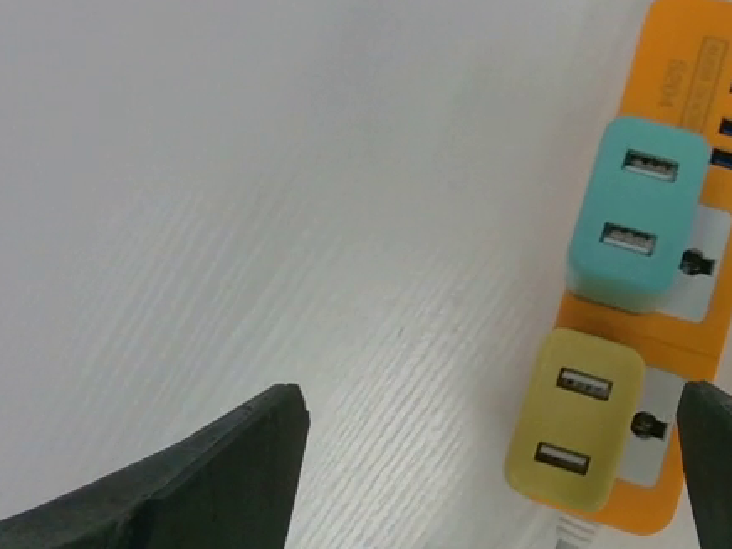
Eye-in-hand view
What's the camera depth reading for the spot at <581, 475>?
Seen from the camera, the spot at <581, 475> lies at a depth of 15.7 cm.
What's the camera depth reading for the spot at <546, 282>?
Seen from the camera, the spot at <546, 282> lies at a depth of 23.8 cm.
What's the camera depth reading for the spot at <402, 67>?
Seen from the camera, the spot at <402, 67> lies at a depth of 26.2 cm.
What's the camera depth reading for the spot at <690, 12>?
Seen from the camera, the spot at <690, 12> lies at a depth of 20.2 cm.
